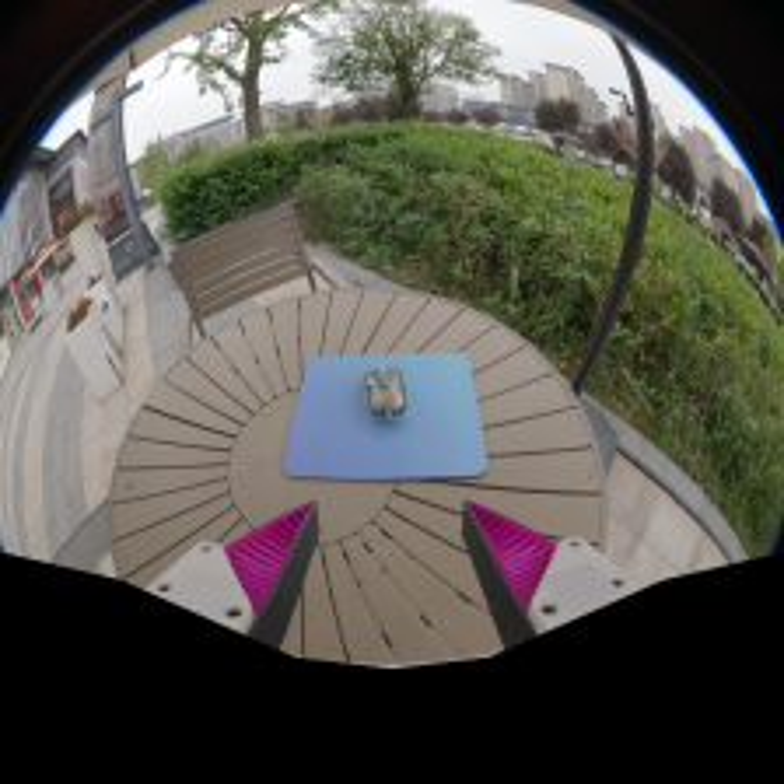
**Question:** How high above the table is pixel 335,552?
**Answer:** 0.0 centimeters

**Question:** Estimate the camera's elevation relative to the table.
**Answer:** 35.3 centimeters

